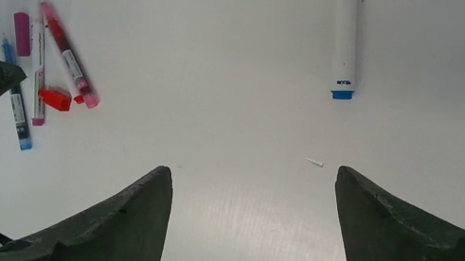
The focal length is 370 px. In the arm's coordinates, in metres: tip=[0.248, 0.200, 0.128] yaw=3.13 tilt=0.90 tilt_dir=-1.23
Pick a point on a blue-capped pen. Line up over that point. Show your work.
Blue-capped pen: pixel (22, 125)
Spot straight below the gripper: (322, 143)
Offset right in the picture ≈ -0.304 m
Offset up in the picture ≈ 0.005 m
Picture right, in the arm's axes = (cos(yaw), sin(yaw)) = (cos(3.13), sin(3.13)) = (-1.000, 0.012)
Picture up, in the arm's axes = (-sin(yaw), cos(yaw)) = (-0.012, -1.000)
Move = offset right × picture right + offset up × picture up = -0.304 × (-1.000, 0.012) + 0.005 × (-0.012, -1.000) = (0.304, -0.009) m
Target = tip + move = (0.248, 0.200) + (0.304, -0.009) = (0.552, 0.191) m
Distance to move = √(0.304² + (-0.009)²) = 0.304 m
Already lined up (within 0.02 m)? 0.304 ≥ 0.02, so no
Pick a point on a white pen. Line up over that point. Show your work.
White pen: pixel (37, 15)
Spot straight below the gripper: (322, 143)
Offset right in the picture ≈ -0.281 m
Offset up in the picture ≈ 0.114 m
Picture right, in the arm's axes = (cos(yaw), sin(yaw)) = (cos(3.13), sin(3.13)) = (-1.000, 0.012)
Picture up, in the arm's axes = (-sin(yaw), cos(yaw)) = (-0.012, -1.000)
Move = offset right × picture right + offset up × picture up = -0.281 × (-1.000, 0.012) + 0.114 × (-0.012, -1.000) = (0.280, -0.117) m
Target = tip + move = (0.248, 0.200) + (0.280, -0.117) = (0.528, 0.083) m
Distance to move = √(0.280² + (-0.117)²) = 0.303 m
Already lined up (within 0.02 m)? 0.303 ≥ 0.02, so no
